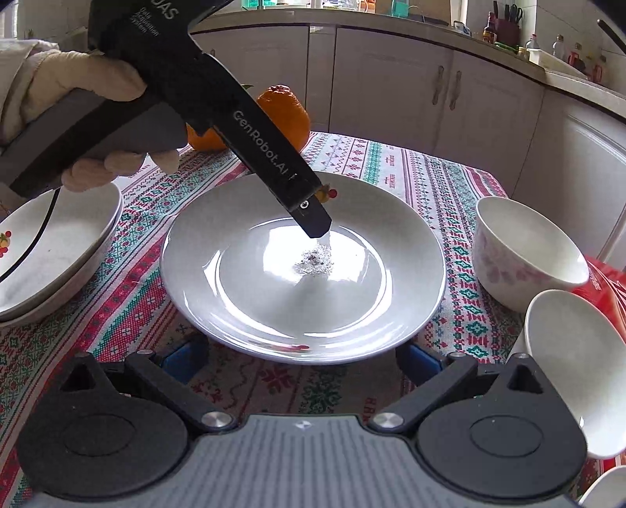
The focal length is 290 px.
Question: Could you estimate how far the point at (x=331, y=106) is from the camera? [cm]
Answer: 87.7

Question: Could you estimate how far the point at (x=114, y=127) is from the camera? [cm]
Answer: 12.1

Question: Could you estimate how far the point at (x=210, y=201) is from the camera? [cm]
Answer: 21.2

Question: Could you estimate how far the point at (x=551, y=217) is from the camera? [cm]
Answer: 65.7

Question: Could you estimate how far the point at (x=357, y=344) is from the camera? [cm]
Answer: 15.1

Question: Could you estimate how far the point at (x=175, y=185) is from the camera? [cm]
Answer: 29.5

